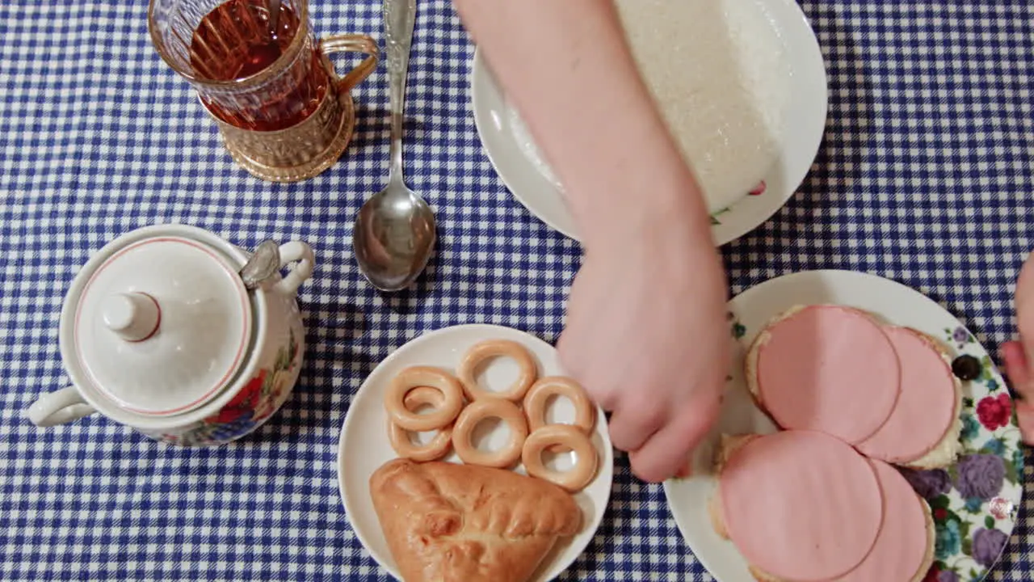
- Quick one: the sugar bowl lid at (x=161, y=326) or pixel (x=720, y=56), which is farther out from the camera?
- Pixel (x=720, y=56)
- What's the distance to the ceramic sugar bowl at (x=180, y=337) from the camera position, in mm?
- 609 millimeters
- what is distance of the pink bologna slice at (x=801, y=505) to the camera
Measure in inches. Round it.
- 27 inches
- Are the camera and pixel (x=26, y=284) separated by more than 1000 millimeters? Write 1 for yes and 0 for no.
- 0
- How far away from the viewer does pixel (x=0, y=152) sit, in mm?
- 774 millimeters
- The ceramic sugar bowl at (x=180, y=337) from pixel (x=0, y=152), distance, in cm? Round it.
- 26 centimeters
